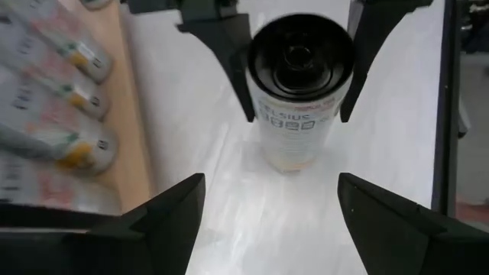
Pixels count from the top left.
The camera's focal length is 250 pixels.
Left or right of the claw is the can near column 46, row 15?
Left

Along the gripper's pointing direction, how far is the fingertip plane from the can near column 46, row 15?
0.150 m

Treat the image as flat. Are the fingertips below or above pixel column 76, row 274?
Above

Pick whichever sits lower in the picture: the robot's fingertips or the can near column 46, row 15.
The robot's fingertips

